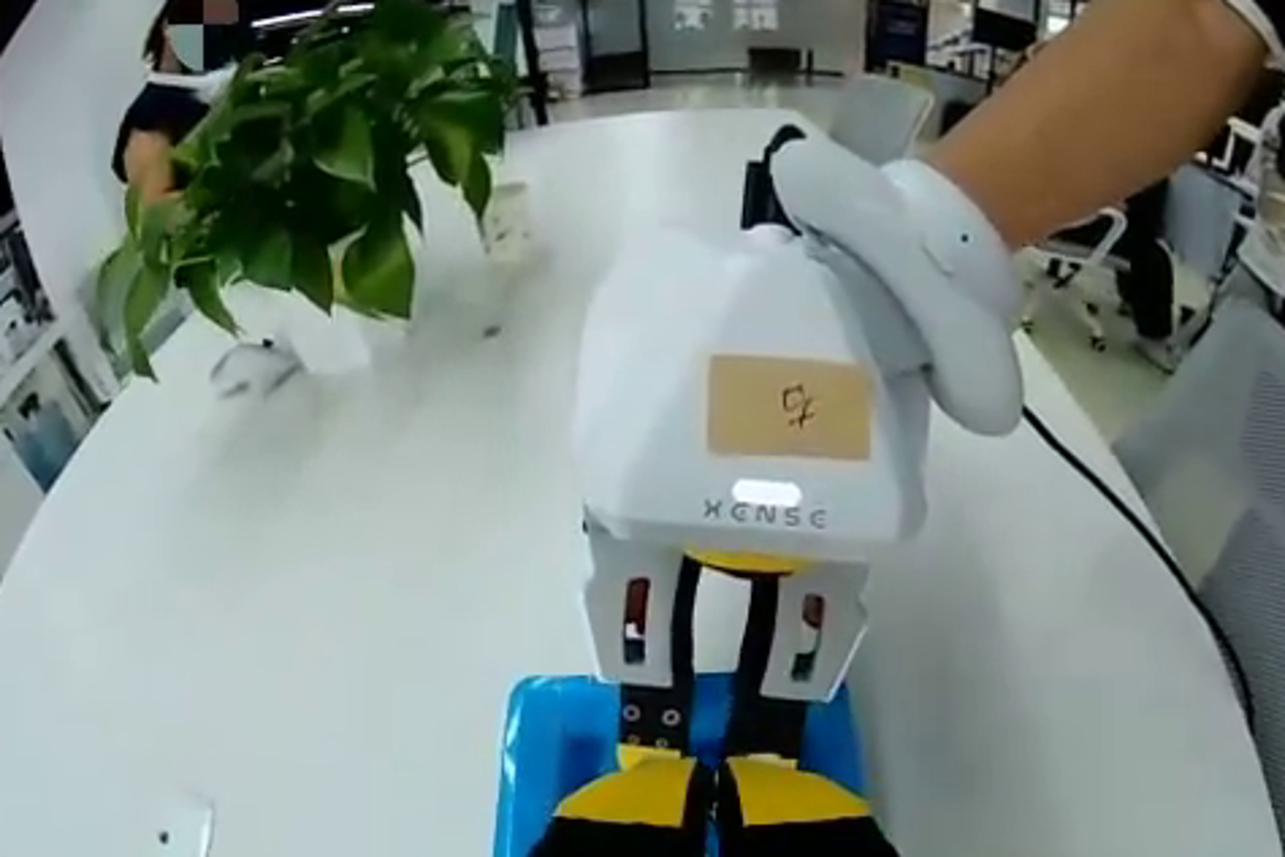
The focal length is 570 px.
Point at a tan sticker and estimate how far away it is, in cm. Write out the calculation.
Position in the image: (771, 405)
Edges: (708, 404), (870, 411)
Apparent size = √((870 - 708)² + (411 - 404)²) = 162 px
Real size ≈ 2.5 cm
Distance = focal length × real size / apparent size = 570 × 2.5 / 162 = 8.8 cm
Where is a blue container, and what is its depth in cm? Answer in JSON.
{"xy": [562, 728], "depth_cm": 21.2}
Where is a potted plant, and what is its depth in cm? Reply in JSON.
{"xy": [296, 199], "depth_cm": 27.0}
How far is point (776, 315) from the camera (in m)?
0.09
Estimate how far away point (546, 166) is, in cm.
88.7
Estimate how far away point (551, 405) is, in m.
0.39
